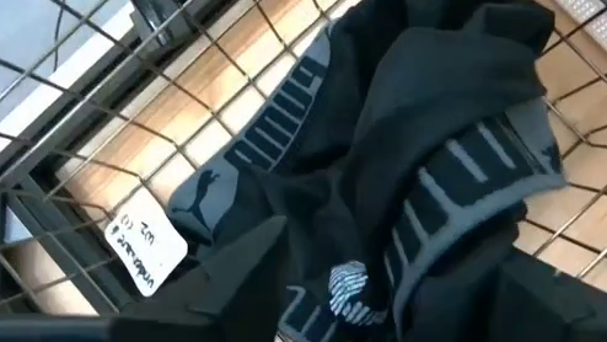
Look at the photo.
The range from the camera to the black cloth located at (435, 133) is nine centimetres.
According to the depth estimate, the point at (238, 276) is seven centimetres from the camera.
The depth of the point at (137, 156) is twenty-four centimetres.
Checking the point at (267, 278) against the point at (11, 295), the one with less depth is the point at (267, 278).
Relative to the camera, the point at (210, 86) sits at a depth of twenty-four centimetres.
